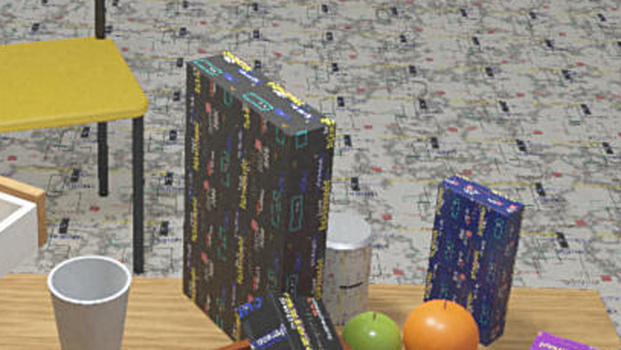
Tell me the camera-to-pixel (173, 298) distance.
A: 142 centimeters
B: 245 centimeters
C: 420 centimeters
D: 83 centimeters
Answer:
A
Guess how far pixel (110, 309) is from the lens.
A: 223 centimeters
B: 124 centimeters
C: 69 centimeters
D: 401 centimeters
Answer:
B
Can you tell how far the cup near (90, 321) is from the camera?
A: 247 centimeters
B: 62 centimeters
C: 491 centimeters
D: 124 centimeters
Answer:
D
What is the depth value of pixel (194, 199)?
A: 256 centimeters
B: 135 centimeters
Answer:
B
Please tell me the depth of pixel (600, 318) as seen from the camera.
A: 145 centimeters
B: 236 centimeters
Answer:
A
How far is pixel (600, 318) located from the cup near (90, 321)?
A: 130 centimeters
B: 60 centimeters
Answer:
B
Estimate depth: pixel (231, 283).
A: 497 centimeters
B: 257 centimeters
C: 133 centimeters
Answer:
C
